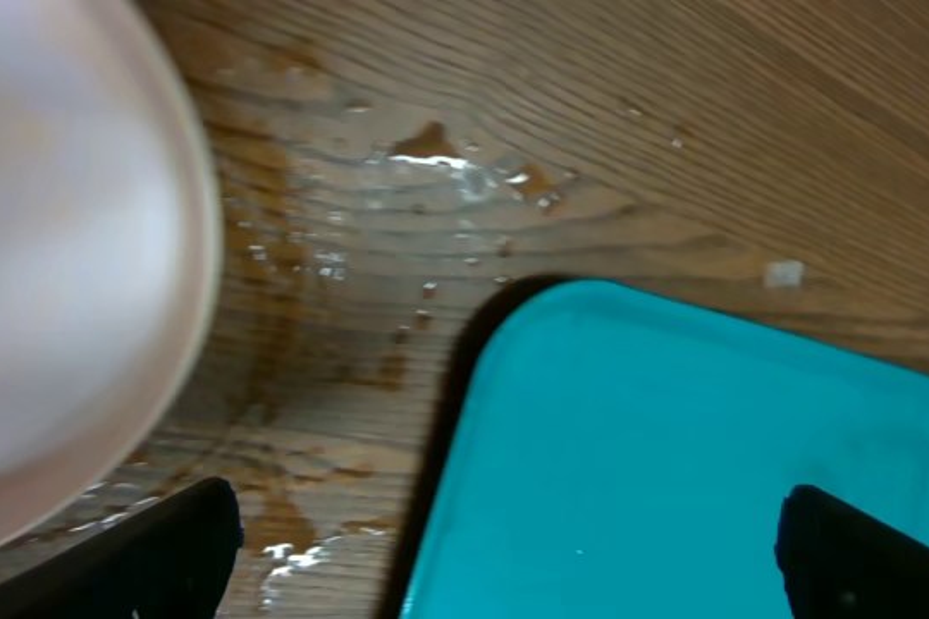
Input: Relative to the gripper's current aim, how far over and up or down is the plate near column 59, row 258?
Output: 127 millimeters left / 16 millimeters up
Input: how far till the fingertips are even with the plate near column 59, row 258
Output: 77 millimeters
